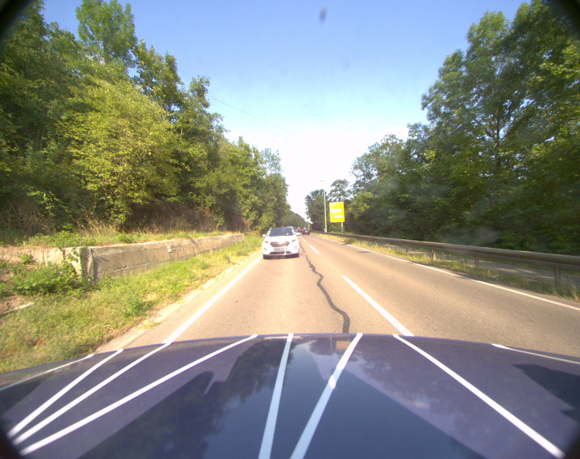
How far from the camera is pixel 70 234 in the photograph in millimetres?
6495

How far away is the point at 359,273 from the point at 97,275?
7.52 metres

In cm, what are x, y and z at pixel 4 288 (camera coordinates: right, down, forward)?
(-497, 98, 354)

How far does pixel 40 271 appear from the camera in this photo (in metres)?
4.21

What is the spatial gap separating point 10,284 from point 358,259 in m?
10.6

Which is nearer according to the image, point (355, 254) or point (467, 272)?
point (467, 272)

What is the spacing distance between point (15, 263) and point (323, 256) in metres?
10.4

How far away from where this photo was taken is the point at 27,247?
465 centimetres

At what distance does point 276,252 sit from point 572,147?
1065 cm

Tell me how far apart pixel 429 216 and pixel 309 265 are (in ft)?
32.7

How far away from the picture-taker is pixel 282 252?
386 inches

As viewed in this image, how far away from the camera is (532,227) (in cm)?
830

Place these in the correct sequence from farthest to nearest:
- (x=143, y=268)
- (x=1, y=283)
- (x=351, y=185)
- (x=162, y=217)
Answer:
(x=351, y=185) > (x=162, y=217) > (x=143, y=268) > (x=1, y=283)

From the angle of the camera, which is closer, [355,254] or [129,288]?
[129,288]

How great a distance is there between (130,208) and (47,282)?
6.18 m

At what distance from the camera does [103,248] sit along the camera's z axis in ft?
18.4

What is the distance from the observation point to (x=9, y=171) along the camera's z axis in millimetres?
7407

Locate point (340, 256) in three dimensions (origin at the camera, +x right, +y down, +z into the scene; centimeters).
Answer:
(275, 137, 1146)

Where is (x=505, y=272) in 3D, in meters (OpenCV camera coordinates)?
(7.36, 1.40, 6.99)

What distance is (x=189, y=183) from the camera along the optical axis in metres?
16.2

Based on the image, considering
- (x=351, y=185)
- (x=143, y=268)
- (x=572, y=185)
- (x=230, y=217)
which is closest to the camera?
(x=143, y=268)

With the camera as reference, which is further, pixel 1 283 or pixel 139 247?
pixel 139 247

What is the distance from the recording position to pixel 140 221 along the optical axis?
9.47m
